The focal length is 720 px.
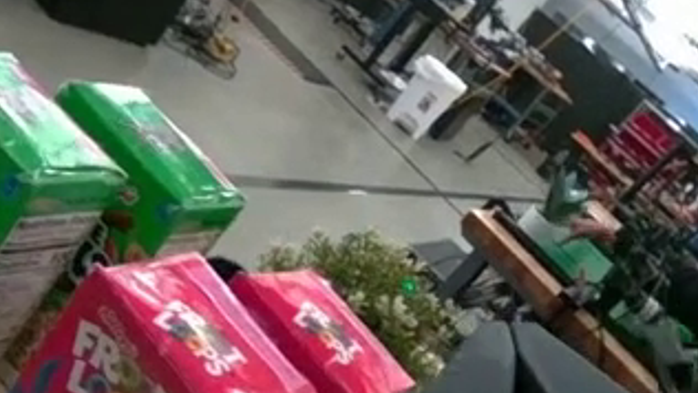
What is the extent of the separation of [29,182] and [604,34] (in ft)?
17.434

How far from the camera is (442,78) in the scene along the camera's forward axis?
555.8 centimetres

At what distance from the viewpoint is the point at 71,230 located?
26.6cm

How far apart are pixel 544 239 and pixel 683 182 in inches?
111.98

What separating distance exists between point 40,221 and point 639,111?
5231 mm

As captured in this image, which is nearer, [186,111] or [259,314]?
[259,314]

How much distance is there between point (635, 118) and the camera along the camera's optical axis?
4.961 meters

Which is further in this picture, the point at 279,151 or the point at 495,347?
the point at 279,151

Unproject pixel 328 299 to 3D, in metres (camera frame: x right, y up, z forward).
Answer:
(-0.007, -0.040, 0.281)

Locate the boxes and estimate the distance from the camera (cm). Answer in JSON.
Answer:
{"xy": [71, 316], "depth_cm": 22.9}

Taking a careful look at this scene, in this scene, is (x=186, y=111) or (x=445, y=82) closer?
(x=186, y=111)

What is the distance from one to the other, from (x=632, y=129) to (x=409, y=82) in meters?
1.760

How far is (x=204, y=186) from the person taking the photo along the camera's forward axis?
0.295 metres

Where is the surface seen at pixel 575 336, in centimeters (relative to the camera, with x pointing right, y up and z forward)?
(57.3, -35.5, 174.3)

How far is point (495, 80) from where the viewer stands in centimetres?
547.2

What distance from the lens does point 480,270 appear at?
1.954 m

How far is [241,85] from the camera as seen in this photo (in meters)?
4.299

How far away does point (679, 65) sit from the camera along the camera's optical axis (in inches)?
186.35
